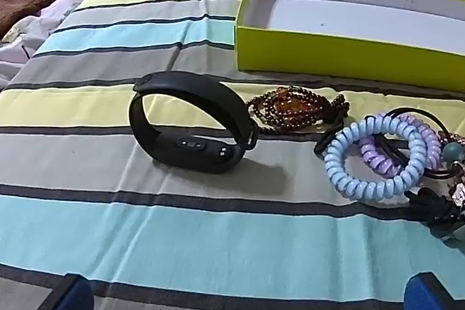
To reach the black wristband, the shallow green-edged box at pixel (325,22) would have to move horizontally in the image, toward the left.
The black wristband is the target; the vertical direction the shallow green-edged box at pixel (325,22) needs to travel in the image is down.
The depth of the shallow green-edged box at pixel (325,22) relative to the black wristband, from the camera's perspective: farther.
